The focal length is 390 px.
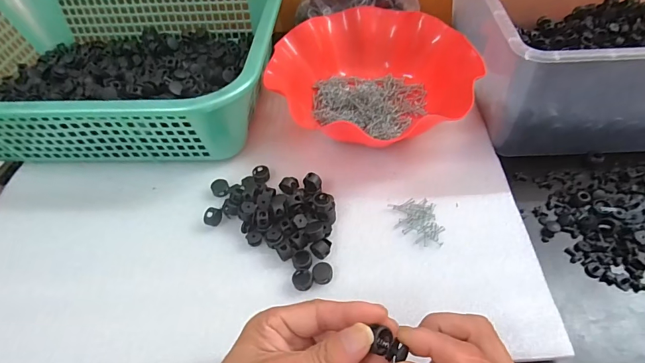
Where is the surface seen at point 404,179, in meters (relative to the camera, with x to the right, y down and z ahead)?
(0.085, -0.002, 0.400)

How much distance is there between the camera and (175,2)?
1.843 feet

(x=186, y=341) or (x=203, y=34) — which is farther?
(x=203, y=34)

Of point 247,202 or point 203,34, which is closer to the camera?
point 247,202

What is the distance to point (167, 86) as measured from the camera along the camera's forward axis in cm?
41.8

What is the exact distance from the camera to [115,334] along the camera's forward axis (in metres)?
0.320

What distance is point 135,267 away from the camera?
358 millimetres

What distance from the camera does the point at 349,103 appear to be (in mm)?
458

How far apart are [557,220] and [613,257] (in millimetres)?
54

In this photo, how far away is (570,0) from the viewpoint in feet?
1.846

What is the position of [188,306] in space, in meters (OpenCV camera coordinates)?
(-0.112, 0.106, 0.331)

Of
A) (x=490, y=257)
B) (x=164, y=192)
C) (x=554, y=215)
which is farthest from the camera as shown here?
(x=164, y=192)

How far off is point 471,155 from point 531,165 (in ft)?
0.209

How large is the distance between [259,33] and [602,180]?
38.6cm

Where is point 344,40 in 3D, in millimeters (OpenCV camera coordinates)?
(28, -179, 495)

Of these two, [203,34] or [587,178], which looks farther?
[203,34]

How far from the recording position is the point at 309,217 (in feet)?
1.169

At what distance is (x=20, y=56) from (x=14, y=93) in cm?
10.1

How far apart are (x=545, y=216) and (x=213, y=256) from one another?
0.318 metres

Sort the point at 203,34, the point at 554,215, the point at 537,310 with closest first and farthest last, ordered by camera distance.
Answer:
the point at 537,310 → the point at 554,215 → the point at 203,34

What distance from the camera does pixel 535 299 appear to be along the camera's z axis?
11.91 inches

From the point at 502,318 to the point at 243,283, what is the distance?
0.705 ft

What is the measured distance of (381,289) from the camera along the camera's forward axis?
0.326m
